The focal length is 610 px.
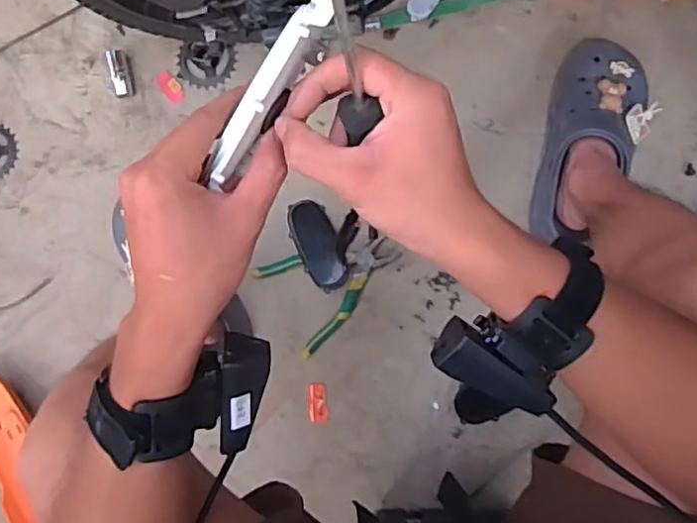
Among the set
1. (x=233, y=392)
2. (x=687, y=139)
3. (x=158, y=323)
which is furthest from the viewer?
(x=687, y=139)

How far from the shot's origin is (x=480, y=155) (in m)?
0.84

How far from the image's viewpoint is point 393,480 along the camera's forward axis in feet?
2.84

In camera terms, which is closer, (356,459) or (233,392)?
(233,392)

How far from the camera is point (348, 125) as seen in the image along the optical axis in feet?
1.06

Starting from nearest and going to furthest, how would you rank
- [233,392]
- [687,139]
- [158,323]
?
[158,323] → [233,392] → [687,139]

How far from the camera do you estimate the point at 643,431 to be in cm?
35.0

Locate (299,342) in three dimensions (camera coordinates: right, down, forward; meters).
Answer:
(-0.069, 0.107, 0.844)

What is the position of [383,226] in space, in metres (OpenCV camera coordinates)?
(0.018, -0.019, 0.323)

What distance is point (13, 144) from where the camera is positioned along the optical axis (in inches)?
34.53

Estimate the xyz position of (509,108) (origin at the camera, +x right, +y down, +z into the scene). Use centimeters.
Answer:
(21.6, -21.0, 83.7)

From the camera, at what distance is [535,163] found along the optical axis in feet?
2.73

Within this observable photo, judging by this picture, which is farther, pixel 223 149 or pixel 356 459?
pixel 356 459

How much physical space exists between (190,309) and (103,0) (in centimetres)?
55.1

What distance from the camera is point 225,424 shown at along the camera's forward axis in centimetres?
37.3

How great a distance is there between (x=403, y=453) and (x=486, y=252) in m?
0.61

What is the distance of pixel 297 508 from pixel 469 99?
567 mm

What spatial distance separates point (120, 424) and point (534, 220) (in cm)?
63.3

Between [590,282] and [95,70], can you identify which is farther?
[95,70]

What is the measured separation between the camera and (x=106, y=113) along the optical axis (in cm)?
86.4

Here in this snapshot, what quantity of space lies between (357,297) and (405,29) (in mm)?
376

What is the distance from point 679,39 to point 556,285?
0.67 meters

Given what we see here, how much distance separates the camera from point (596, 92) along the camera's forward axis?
76.7 cm
